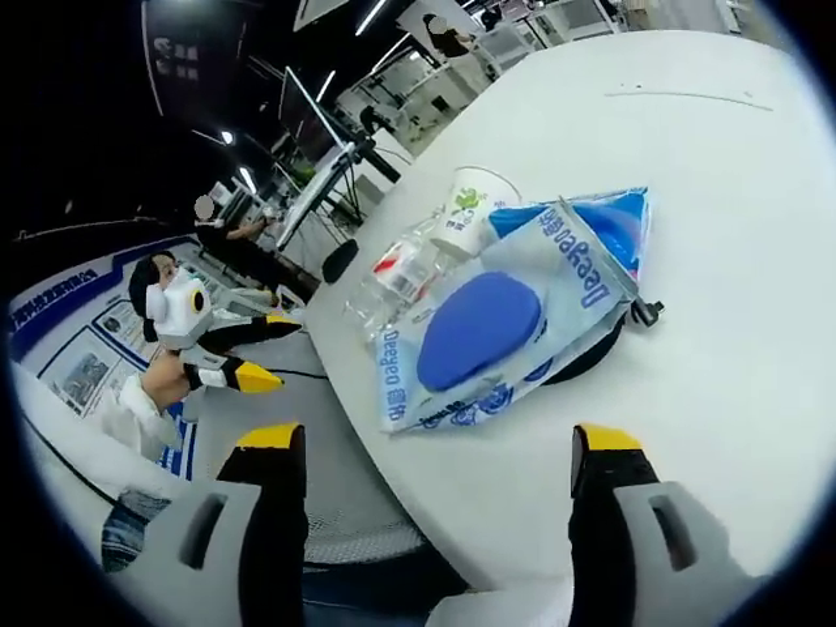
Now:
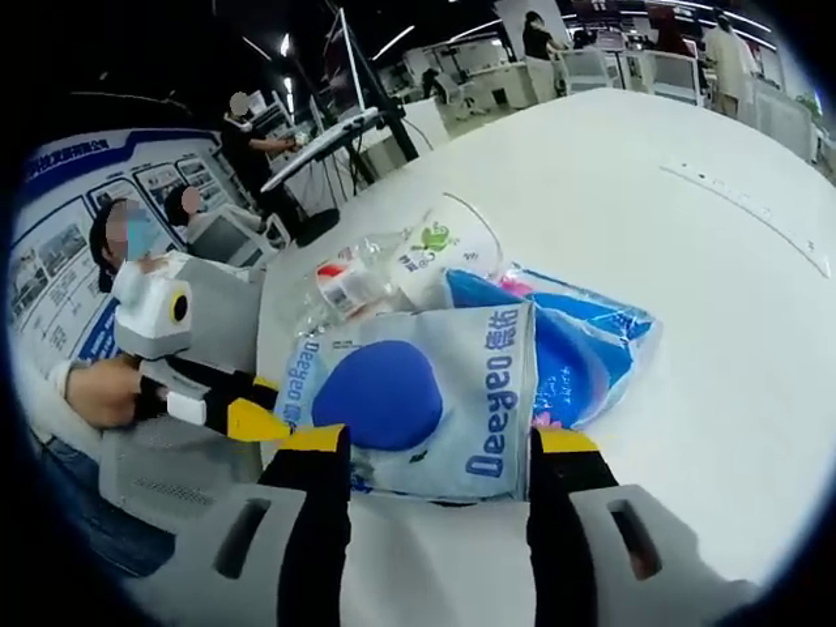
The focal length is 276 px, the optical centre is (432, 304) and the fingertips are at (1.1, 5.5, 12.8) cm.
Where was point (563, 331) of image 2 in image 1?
[592, 212]
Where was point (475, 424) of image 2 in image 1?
[569, 283]
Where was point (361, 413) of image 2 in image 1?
[470, 345]
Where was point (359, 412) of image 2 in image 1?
[468, 345]
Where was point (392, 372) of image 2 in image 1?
[481, 299]
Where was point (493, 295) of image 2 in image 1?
[531, 213]
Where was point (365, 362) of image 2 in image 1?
[452, 310]
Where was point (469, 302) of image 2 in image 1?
[514, 227]
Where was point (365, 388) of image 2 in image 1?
[463, 327]
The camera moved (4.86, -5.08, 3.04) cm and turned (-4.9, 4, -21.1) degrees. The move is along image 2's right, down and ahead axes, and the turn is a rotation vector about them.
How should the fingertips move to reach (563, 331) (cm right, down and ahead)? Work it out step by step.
In image 1: (592, 212)
Lens distortion: too large to triangulate
Depth ≈ 13.6 cm
Right of the camera ≈ 7.0 cm
Down from the camera ≈ 1.4 cm
From the fingertips = (right, down, depth) − fingertips = (7.0, 1.4, 13.6) − (1.1, 5.5, 12.8) = (5.9, -4.1, 0.8) cm
Between the fingers? no
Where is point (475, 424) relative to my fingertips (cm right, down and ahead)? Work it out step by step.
In image 1: (569, 283)
Lens distortion: small
Corrected for the turn = (569, 283) rotated by (4.9, -4, 21.1) degrees = (549, 307)
Disparity in y = 307 − 424 = -117 px
Pixels from centre = 307 − 304 = 3 px
Depth = (focal length × move down − pixels from centre × move ahead) / disparity = (276 × (-5.08) − 3 × 3.04) / (-117) = (-1402.08 − 9.12) / (-117) = -1411.2 / (-117) = 12.1 cm
Right of the camera ≈ 2.0 cm
Down from the camera ≈ 5.7 cm
From the fingertips = (right, down, depth) − fingertips = (2.0, 5.7, 12.1) − (1.1, 5.5, 12.8) = (0.9, 0.2, -0.7) cm
Between the fingers? yes
